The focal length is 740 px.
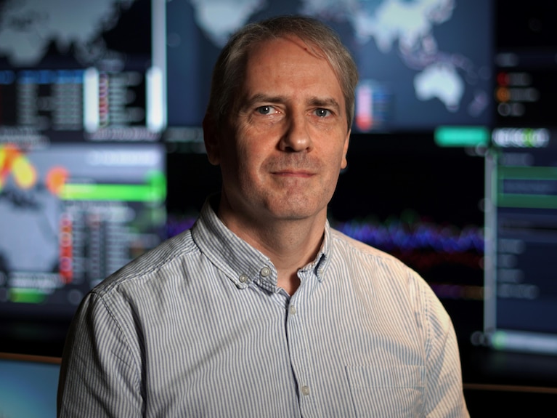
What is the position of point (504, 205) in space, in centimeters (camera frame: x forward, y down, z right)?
(228, -1, 70)

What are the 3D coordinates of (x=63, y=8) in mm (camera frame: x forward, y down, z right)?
(2683, -727, -780)

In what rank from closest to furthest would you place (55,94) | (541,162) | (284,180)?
(284,180), (541,162), (55,94)

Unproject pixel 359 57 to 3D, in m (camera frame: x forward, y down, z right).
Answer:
(2.38, -0.49, 0.26)

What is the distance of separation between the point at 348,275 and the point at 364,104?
3.86 feet

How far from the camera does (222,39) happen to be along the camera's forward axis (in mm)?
2492

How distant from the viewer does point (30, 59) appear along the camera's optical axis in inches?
107

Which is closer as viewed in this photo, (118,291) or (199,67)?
(118,291)

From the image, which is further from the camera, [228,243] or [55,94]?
[55,94]

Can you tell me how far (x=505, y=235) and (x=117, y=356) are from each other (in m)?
1.51

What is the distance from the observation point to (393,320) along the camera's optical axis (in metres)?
1.29

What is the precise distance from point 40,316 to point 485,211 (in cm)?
164

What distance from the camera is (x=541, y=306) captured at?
2.26m

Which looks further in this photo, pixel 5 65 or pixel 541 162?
pixel 5 65

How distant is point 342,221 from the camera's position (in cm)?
244

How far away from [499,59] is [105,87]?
1.35 meters

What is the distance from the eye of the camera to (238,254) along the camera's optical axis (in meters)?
1.19

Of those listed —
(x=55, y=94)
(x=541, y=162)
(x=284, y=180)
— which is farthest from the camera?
(x=55, y=94)

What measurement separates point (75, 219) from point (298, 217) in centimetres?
170

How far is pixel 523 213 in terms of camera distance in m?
2.26

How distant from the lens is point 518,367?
7.48ft

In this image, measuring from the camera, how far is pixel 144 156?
260 cm

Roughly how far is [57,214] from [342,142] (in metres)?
1.72
